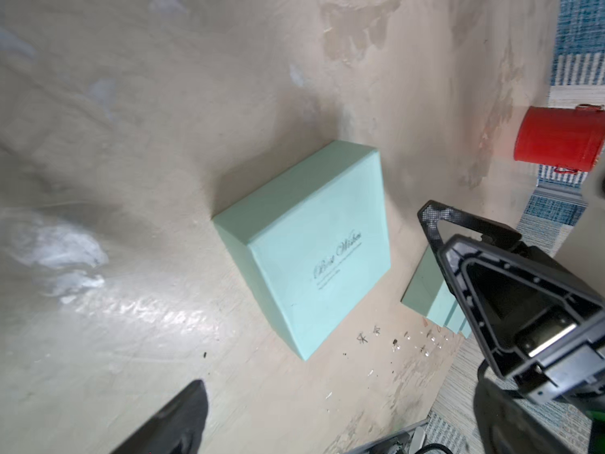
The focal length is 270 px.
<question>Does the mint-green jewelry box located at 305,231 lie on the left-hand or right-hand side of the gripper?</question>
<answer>Left, judging by the image.</answer>
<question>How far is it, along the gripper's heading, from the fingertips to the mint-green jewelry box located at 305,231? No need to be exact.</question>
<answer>2 inches in the pointing direction.</answer>
